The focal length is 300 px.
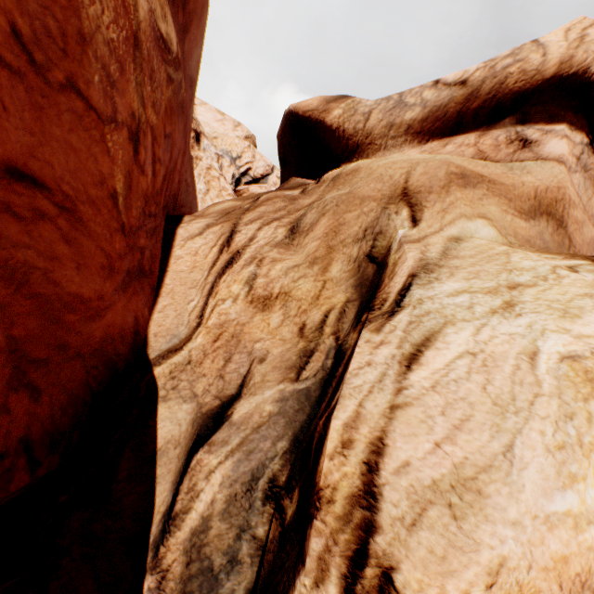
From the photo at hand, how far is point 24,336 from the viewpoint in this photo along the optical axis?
2.70m

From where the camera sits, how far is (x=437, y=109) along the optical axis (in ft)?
20.1

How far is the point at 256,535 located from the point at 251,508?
1.01ft

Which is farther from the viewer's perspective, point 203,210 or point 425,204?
point 203,210

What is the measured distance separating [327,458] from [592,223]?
6850 millimetres

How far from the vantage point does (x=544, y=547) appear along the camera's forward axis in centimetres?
180

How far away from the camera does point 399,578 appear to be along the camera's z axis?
71.0 inches

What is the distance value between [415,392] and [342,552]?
1231 millimetres

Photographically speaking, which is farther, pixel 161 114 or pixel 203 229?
pixel 203 229

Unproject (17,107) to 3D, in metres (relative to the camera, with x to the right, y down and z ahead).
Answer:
(-2.09, -1.42, 2.22)

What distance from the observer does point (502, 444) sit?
6.48ft

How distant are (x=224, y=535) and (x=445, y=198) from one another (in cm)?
519

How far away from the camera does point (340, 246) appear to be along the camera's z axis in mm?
4516

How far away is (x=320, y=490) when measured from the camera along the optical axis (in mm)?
2322

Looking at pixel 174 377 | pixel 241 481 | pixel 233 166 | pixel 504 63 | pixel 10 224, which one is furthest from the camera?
pixel 233 166

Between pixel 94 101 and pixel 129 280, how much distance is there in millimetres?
2027

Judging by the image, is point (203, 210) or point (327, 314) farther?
point (203, 210)

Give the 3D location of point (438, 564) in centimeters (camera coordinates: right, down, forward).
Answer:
(83, 158, 175)

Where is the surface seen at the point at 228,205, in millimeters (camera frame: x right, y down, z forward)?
(-1462, -1959, 6363)

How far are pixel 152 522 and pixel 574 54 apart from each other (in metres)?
9.71

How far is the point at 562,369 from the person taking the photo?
2.38m

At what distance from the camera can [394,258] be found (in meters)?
3.98

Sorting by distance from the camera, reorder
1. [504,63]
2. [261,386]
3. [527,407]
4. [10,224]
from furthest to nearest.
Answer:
[504,63] > [261,386] > [10,224] > [527,407]
